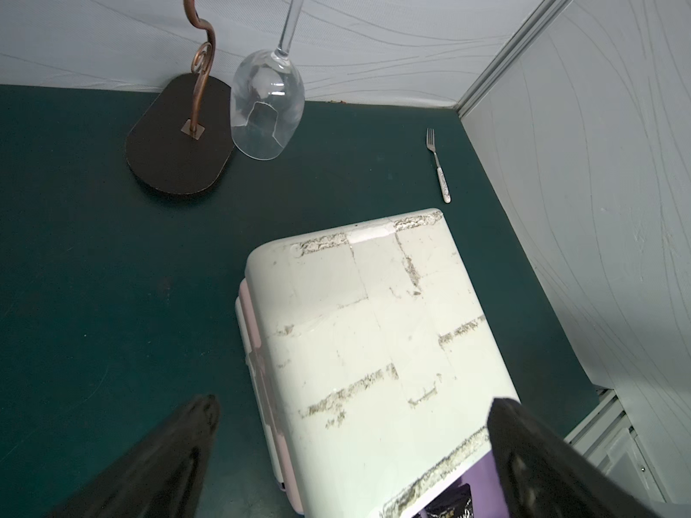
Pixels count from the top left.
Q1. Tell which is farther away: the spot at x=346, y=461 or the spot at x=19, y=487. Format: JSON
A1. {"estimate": "spot at x=19, y=487"}

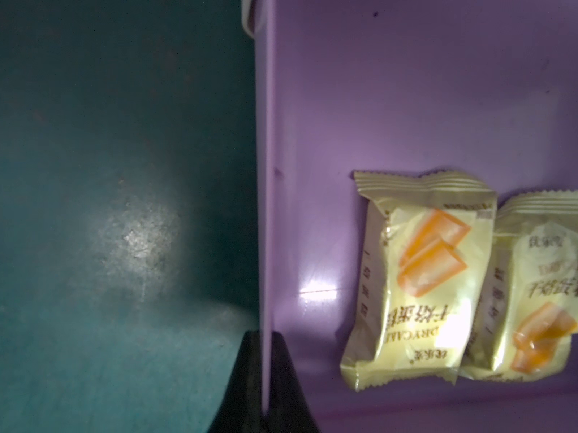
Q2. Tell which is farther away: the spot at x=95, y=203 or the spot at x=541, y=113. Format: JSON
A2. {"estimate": "spot at x=541, y=113"}

